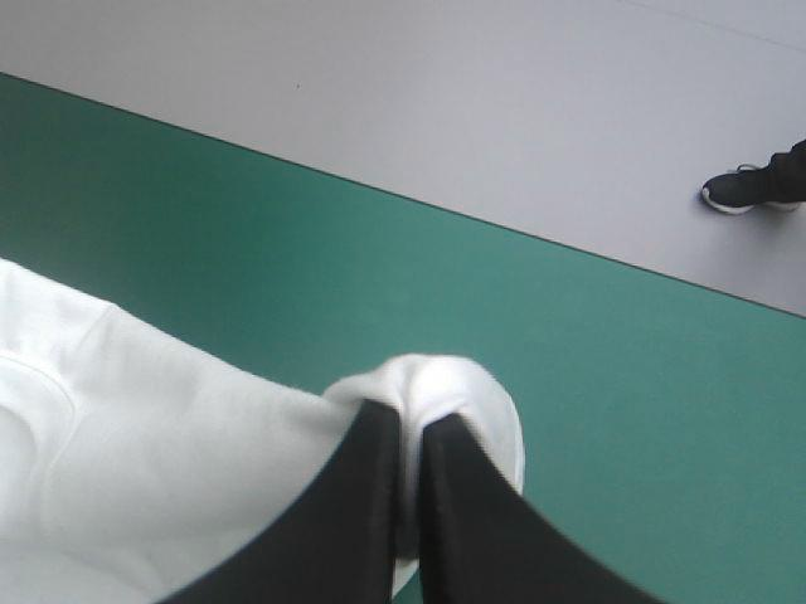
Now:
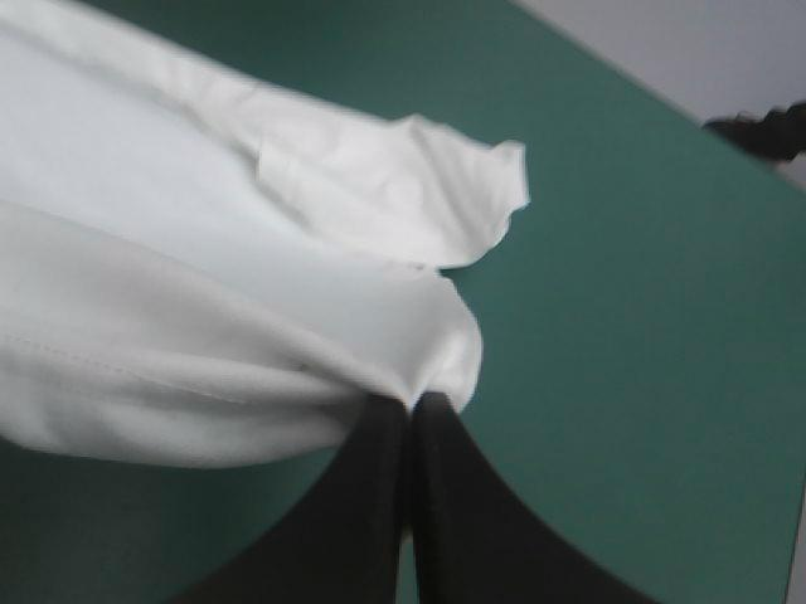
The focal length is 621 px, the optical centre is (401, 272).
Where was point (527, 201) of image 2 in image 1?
hidden
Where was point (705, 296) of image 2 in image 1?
[762, 532]
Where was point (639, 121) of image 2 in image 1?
[605, 284]
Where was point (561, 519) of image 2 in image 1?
out of view
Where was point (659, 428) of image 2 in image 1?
out of view
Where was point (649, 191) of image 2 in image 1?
[641, 386]
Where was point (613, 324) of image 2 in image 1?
out of view
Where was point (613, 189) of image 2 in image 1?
[591, 396]
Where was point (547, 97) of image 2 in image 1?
[474, 286]
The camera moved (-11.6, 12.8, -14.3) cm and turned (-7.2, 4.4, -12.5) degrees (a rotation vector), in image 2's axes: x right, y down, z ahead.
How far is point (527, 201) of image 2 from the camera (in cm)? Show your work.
Same point in image 1: hidden, so can't triangulate
Estimated depth ≈ 53.2 cm
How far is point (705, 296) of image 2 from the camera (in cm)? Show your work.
Same point in image 1: (762, 532)
Lens distortion: small
Without the rotation = (762, 532) rotated by (7.2, -4.4, 12.5) degrees = (635, 497)
Parallax in y = 497 − 296 = 201 px
Pixels from centre = 497 − 272 = 225 px
Depth = (focal length × move down − pixels from centre × move ahead) ÷ parallax = (621 × 12.8 − 225 × (-14.3)) ÷ 201 = (7948.8 − (-3217.5)) ÷ 201 = 11166.3 ÷ 201 = 55.6 cm
